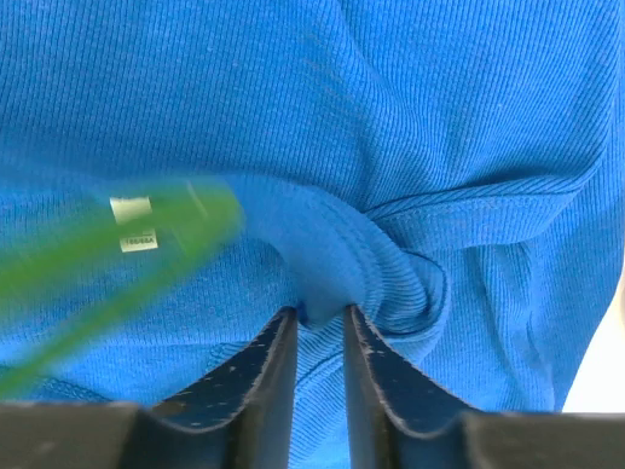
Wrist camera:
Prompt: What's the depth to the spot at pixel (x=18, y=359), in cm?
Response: Somewhere near 16.2 cm.

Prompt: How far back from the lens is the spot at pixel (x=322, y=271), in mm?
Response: Depth: 147 mm.

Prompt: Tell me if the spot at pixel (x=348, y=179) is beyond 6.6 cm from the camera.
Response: Yep

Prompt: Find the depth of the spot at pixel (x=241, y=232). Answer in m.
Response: Its depth is about 0.151 m.

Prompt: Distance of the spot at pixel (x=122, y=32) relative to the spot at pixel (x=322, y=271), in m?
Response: Around 0.089 m.

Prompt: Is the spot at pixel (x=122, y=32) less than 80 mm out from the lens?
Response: Nope

